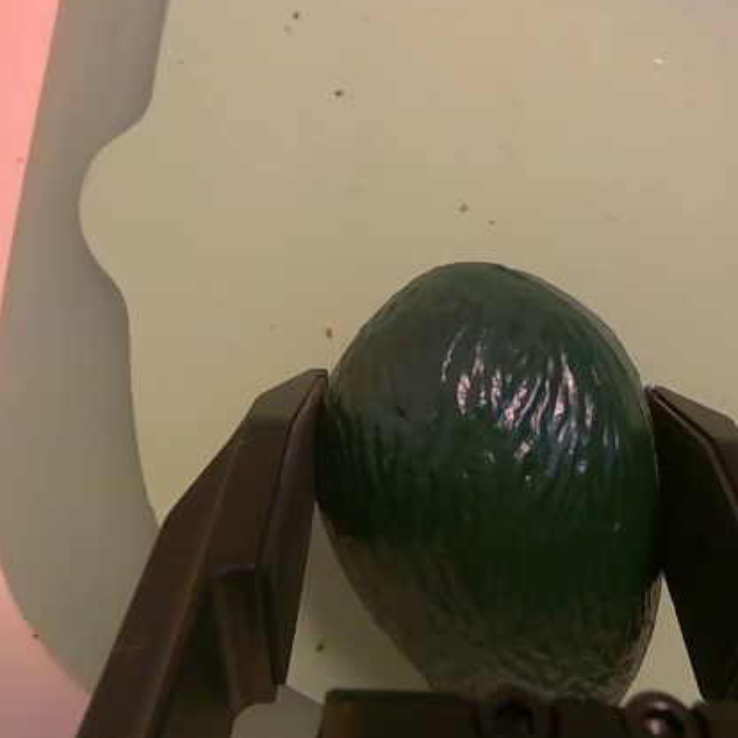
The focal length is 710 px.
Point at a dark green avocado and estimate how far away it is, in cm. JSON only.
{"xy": [487, 480], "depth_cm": 9.9}
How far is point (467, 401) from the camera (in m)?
0.100
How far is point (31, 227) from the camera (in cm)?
16.3
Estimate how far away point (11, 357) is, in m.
0.165
